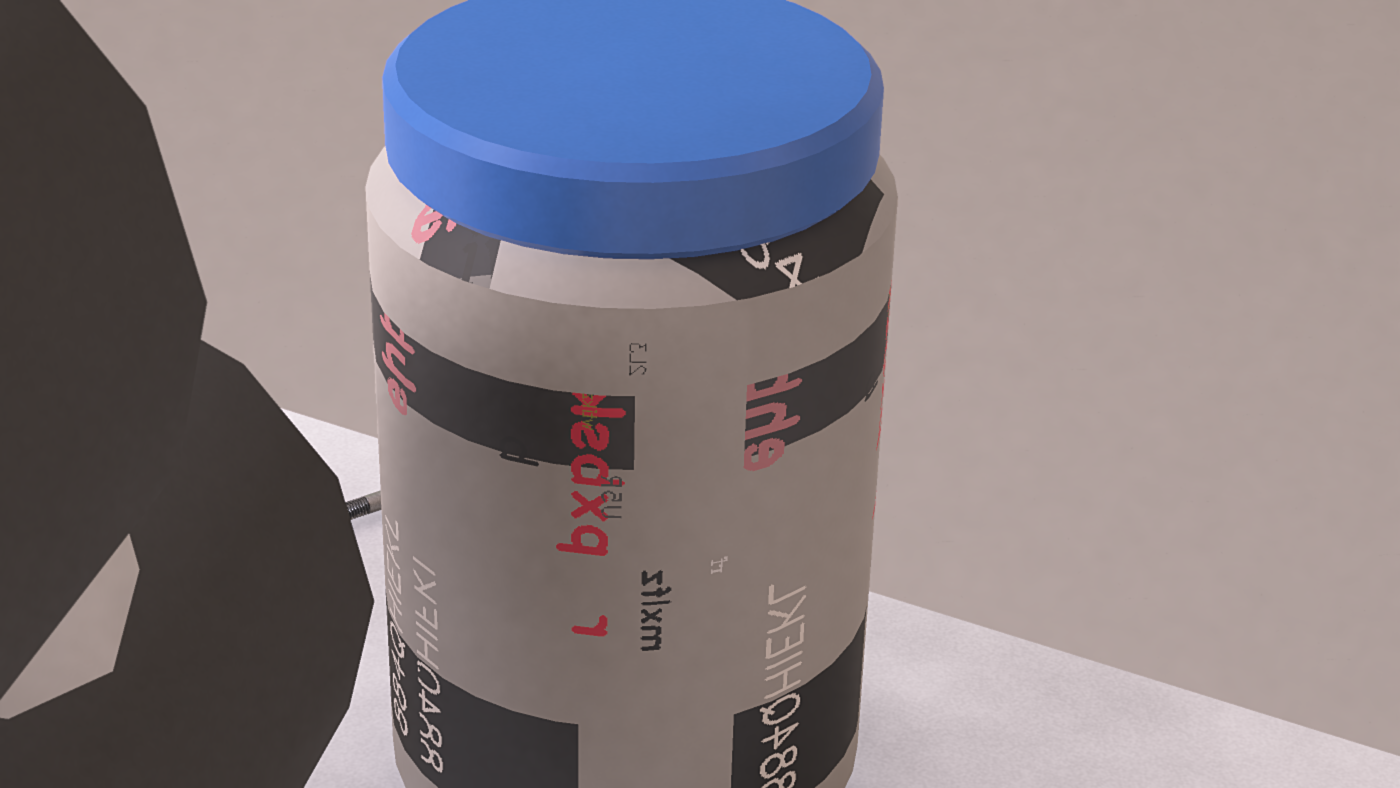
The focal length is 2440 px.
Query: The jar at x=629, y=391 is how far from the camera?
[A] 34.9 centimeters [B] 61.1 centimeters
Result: [A]
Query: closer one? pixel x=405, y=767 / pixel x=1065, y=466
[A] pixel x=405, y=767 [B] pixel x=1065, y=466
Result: [A]
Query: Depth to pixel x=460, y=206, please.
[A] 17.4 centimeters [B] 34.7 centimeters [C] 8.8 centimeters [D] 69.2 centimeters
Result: [B]
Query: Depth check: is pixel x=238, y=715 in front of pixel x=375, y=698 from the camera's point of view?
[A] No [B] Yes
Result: [B]
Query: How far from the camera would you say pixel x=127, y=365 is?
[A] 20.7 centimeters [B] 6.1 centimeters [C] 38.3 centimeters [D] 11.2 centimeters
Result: [A]
